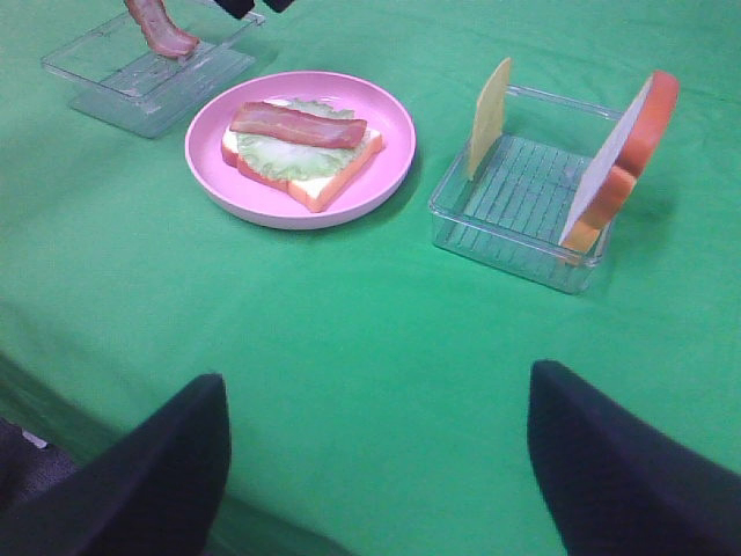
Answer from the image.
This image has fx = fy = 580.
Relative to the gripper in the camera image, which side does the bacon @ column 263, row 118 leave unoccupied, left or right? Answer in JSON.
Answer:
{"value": "right"}
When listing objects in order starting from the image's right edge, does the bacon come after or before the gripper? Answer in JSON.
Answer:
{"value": "after"}
